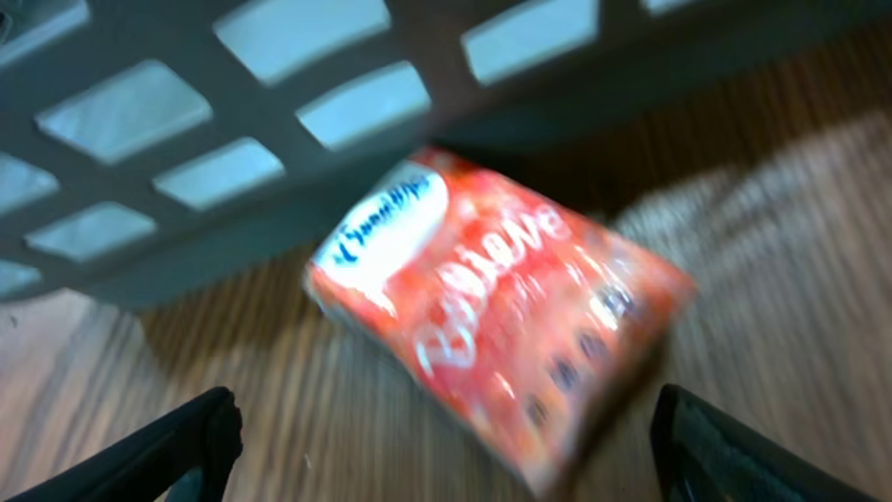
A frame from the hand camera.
1. Looking at the image, is the packet @ (519, 306) situated on the gripper's left or right? Answer in a sentence.
Relative to the end effector, the packet @ (519, 306) falls on the right.
2. In the camera on the hand, the packet @ (519, 306) is how much up or down from the gripper center line? (in inches) Answer in a sentence.
In tool coordinates, the vertical delta from the gripper's pointing axis to the packet @ (519, 306) is 0.9 in up.
